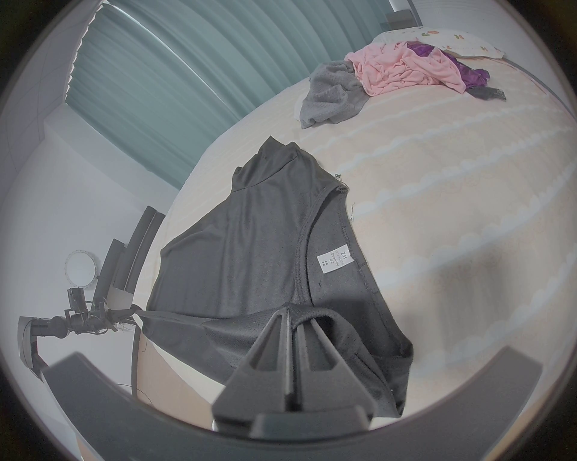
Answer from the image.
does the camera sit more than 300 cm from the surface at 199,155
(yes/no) no
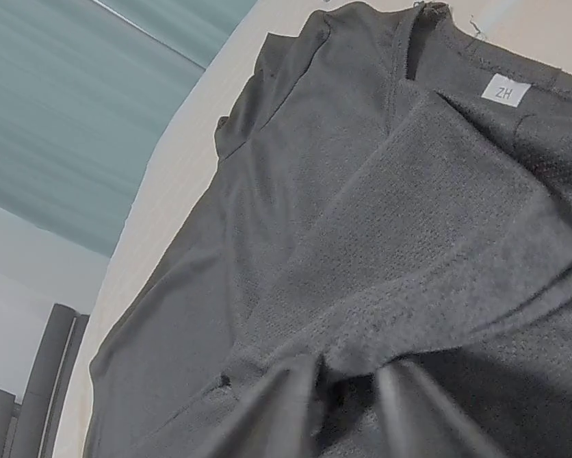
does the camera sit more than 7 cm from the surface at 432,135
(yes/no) yes
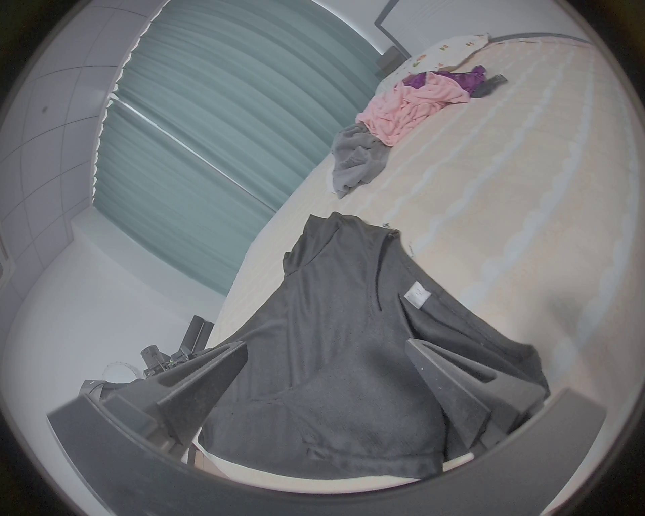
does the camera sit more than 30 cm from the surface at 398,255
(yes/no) no
